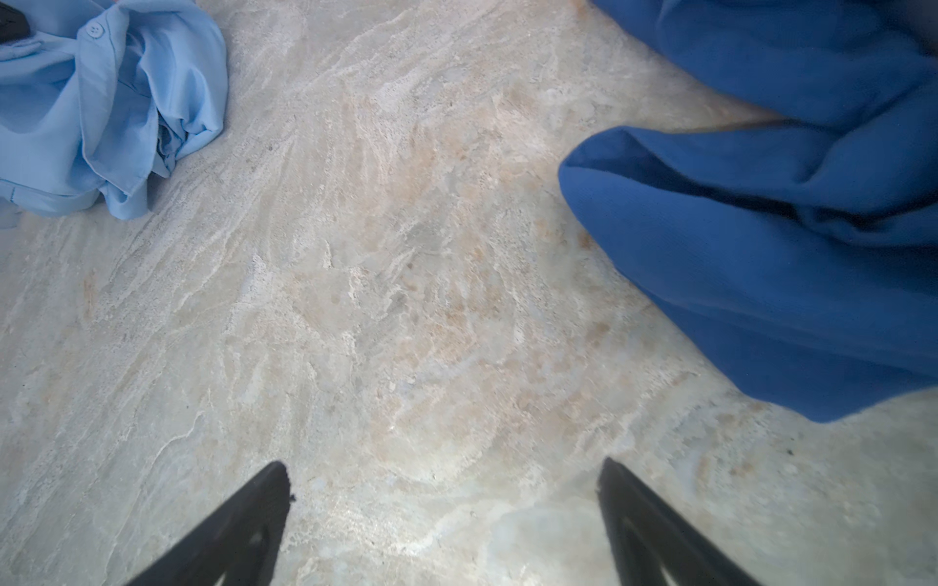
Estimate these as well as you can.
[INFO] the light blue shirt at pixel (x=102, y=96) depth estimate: 12.2 inches
